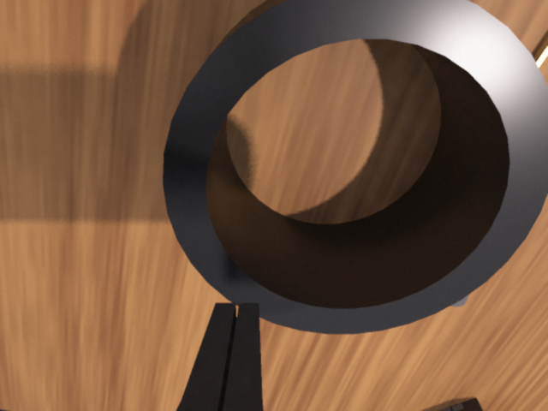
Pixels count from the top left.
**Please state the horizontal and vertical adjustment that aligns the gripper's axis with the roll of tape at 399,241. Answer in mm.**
53 millimetres to the right; 4 millimetres up

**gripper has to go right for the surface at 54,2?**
Nope

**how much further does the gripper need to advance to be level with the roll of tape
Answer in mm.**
About 34 millimetres

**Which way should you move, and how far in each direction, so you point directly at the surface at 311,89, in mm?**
22 millimetres to the right; 51 millimetres up

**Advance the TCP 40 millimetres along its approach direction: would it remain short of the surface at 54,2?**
Yep

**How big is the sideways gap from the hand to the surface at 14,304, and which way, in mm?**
109 millimetres to the left

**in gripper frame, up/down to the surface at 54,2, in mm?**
78 millimetres up

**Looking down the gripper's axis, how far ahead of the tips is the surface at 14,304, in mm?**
About 61 millimetres

